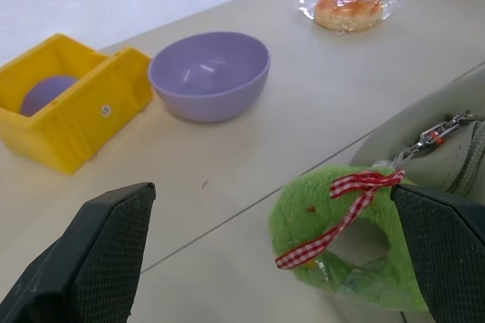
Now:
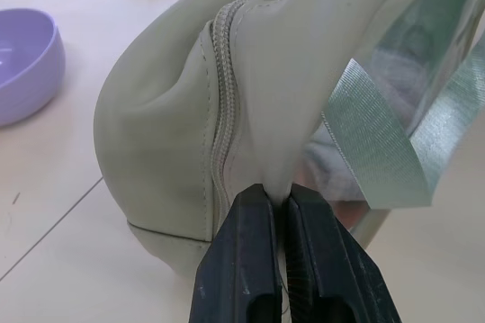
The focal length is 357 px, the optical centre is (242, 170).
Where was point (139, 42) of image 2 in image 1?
[423, 110]
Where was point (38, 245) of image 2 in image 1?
[218, 225]
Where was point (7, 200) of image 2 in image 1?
[198, 181]
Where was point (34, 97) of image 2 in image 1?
[237, 107]
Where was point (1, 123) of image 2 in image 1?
[204, 120]
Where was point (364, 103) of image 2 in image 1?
out of view
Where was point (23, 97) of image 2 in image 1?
[231, 105]
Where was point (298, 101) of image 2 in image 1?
out of view
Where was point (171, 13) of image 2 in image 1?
[454, 96]
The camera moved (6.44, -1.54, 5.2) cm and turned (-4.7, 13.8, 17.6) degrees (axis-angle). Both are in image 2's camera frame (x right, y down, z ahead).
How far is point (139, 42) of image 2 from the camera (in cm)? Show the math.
Match in image 1: (423, 110)
Lens distortion: small
With the camera's turn undone = (423, 110) rotated by (4.7, -13.8, -17.6) degrees = (300, 49)
Parallax in x = 300 - 139 = 161 px
Pixels from centre = 300 - 242 = 58 px
Depth = (focal length · move right - pixels from centre · move ahead) / parallax = (357 · 6.44 - 58 · 5.2) / 161 = (2299.08 - 301.6) / 161 = 1997.48 / 161 = 12.4 cm
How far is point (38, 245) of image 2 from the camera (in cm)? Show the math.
Match in image 1: (218, 225)
Lens distortion: small
With the camera's turn undone = (218, 225) rotated by (4.7, -13.8, -17.6) degrees = (145, 216)
Parallax in x = 145 - 38 = 107 px
Pixels from centre = 145 - 242 = -97 px
Depth = (focal length · move right - pixels from centre · move ahead) / parallax = (357 · 6.44 - (-97) · 5.2) / 107 = (2299.08 - (-504.4)) / 107 = 2803.48 / 107 = 26.2 cm
